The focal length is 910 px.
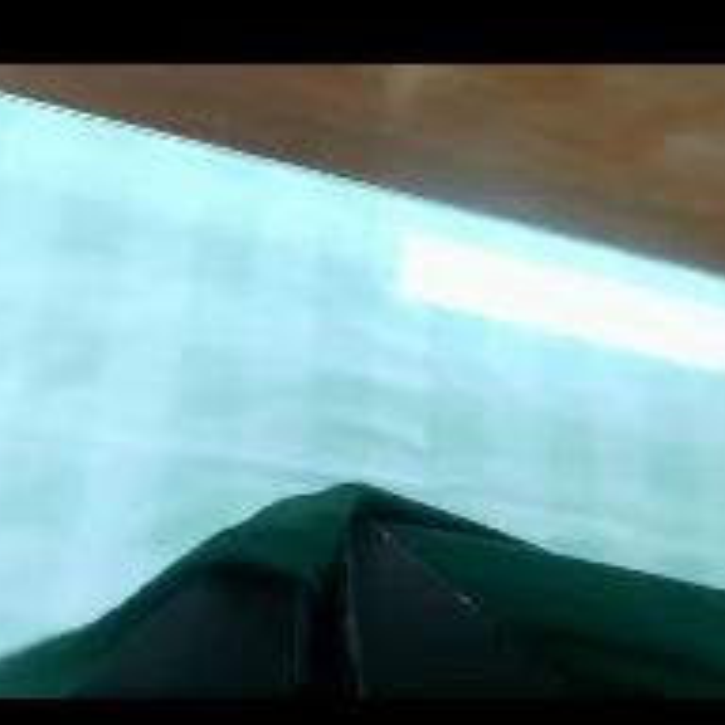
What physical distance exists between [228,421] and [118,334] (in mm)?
75

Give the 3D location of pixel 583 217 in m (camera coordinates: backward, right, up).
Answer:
(-0.616, 0.148, 0.097)

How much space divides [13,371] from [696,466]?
41.9 centimetres

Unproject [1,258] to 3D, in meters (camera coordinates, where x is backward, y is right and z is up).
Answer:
(-0.482, -0.193, 0.056)

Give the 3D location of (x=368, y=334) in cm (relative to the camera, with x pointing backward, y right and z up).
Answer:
(-54.3, 0.3, 1.7)

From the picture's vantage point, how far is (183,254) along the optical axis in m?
0.521

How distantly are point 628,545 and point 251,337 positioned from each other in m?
0.257

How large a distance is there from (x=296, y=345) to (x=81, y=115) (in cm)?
18.7

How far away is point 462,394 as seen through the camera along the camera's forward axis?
1.801 feet

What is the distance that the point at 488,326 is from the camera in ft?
1.891

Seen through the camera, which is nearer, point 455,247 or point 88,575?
point 88,575

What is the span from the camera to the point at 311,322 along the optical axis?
53.2 cm

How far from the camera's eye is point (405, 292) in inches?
22.24

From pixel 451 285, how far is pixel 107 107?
23.4 centimetres

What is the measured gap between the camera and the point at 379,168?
57.8 cm

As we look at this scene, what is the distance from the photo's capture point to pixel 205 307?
1.681ft

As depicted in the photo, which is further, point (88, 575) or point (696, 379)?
point (696, 379)

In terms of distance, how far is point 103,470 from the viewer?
45.3 cm

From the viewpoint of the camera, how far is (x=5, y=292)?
0.475 m

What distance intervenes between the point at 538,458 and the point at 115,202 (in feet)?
0.955
